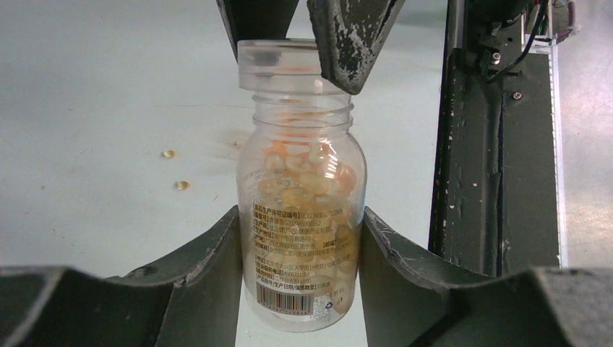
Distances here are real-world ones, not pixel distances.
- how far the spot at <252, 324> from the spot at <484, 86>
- 0.389 m
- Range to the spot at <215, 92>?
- 0.401 m
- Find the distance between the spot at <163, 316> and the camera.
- 0.057 m
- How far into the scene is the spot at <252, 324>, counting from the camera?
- 0.316 m
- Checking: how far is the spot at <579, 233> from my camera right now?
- 0.330 m
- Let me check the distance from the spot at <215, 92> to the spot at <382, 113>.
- 0.213 m
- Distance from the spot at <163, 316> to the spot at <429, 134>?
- 0.369 m
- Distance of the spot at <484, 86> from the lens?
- 0.386 m
